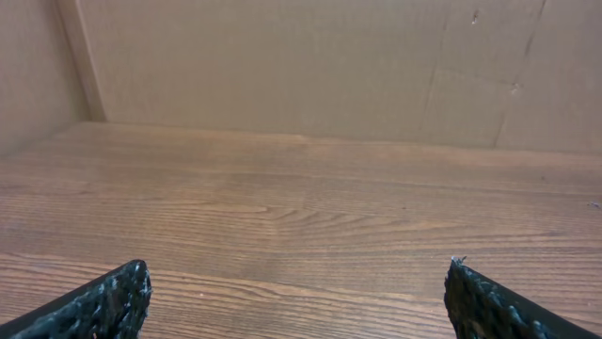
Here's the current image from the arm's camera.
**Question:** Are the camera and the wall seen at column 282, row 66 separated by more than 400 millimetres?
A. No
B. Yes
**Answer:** B

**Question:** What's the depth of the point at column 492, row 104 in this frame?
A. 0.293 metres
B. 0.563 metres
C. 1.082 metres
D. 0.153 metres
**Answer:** B

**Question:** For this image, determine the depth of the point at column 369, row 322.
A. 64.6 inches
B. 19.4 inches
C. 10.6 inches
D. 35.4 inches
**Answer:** C

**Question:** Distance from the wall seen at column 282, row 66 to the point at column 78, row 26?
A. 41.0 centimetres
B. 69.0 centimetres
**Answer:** A

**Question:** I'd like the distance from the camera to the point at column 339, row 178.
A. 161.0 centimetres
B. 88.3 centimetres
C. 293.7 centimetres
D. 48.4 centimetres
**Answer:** D

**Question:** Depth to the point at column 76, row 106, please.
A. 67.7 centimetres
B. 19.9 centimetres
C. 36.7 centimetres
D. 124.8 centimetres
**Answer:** A

